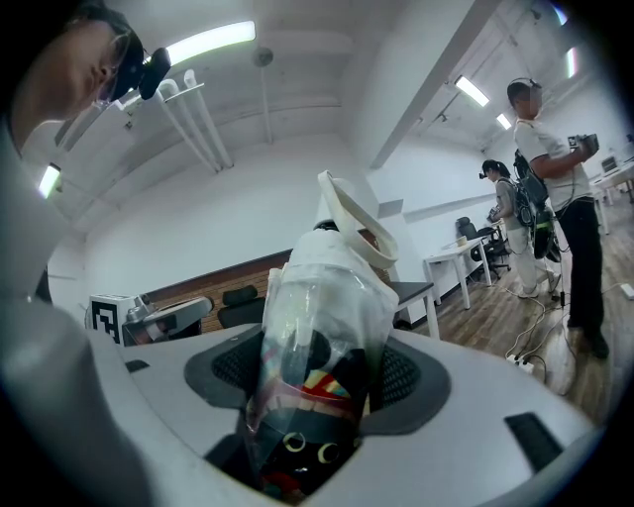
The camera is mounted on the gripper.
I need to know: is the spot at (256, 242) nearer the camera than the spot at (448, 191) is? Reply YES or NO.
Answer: YES.
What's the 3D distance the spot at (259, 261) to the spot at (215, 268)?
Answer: Just about 0.52 metres.
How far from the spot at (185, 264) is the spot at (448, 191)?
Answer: roughly 4.36 metres
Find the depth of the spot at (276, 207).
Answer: Roughly 1.73 metres.
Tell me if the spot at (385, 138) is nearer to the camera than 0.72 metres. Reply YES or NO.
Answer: NO.
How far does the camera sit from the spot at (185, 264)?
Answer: 1.46 metres, roughly.
